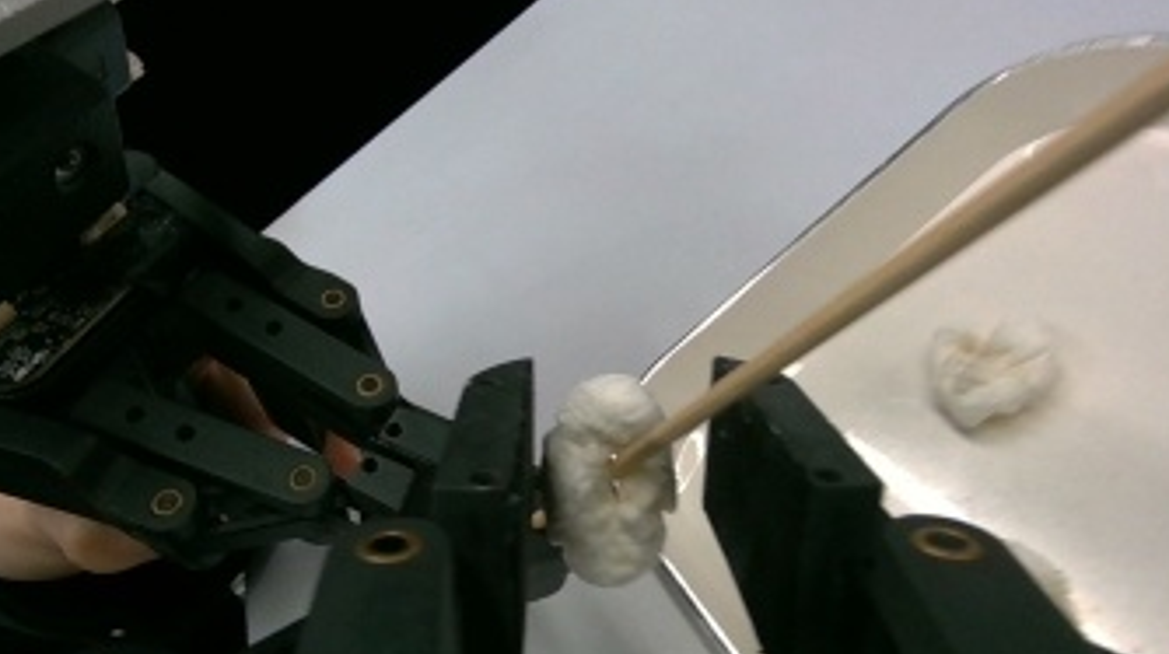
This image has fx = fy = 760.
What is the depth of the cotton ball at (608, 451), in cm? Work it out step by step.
Real size ≈ 2.5 cm
Edges: (605, 375), (614, 585)
Apparent size = √((614 - 605)² + (585 - 375)²) = 210 px
Distance from the camera = focal length × real size / apparent size = 760 × 2.5 / 210 = 9.0 cm
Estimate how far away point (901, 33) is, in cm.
24.1
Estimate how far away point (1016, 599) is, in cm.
6.0
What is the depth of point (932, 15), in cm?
23.8
